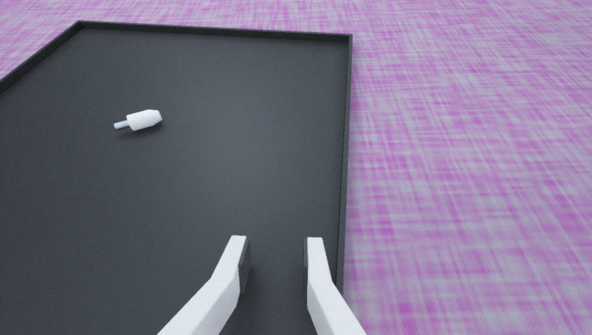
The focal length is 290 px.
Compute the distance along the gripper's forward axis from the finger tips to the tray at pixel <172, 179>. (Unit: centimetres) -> Approximately 4.8cm.
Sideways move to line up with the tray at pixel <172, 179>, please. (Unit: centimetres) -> 7.1cm left.
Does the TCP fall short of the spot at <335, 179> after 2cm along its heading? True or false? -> true
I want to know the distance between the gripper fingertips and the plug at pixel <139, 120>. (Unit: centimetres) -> Close to 14.1cm.
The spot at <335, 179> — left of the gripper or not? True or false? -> false
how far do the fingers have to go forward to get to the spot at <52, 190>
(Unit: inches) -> 1.6in more.
